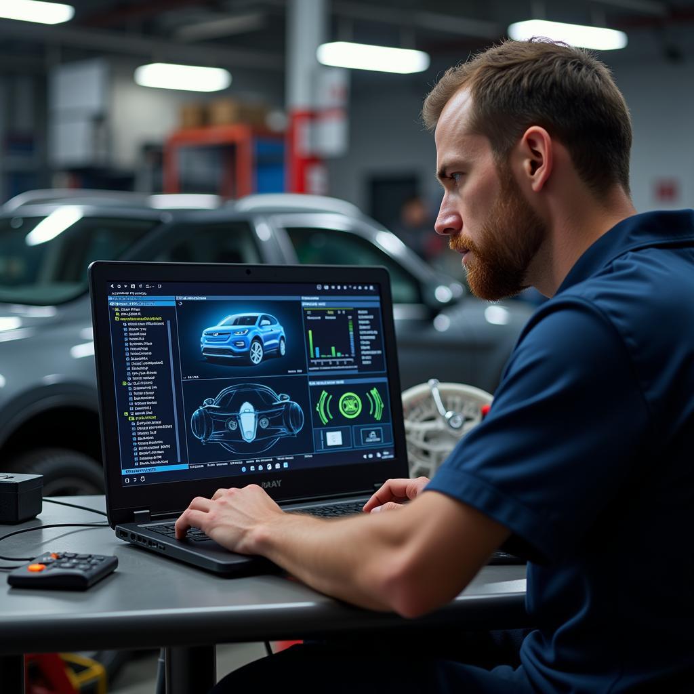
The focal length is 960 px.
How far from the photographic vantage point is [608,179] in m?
1.37

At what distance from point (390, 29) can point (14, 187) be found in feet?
20.4

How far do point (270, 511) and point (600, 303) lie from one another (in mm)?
599

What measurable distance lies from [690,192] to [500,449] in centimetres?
1419

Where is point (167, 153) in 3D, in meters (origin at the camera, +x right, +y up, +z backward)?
(-2.46, 2.64, -13.16)

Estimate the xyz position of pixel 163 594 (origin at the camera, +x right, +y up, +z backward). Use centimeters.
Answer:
(-25, -34, -131)

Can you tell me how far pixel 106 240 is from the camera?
14.0 ft

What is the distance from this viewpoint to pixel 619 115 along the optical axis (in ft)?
4.58

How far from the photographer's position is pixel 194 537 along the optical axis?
153 centimetres

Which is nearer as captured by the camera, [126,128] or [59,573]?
[59,573]

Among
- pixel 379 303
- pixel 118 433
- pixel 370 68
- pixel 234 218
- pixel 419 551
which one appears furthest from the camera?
pixel 370 68

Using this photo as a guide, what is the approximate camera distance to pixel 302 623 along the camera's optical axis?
1.27 meters

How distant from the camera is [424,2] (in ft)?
40.8

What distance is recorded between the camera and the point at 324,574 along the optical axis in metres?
1.27

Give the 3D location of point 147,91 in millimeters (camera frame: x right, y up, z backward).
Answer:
(-3053, 3913, -14727)

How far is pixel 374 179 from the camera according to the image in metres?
17.6

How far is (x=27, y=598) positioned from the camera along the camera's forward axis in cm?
130

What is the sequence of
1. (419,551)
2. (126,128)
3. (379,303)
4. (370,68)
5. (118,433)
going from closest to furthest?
(419,551) < (118,433) < (379,303) < (370,68) < (126,128)

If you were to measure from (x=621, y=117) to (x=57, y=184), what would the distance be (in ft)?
45.3

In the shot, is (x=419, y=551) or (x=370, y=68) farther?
(x=370, y=68)

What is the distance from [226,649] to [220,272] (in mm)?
2081

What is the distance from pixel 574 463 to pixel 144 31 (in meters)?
14.2

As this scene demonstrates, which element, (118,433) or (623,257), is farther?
(118,433)
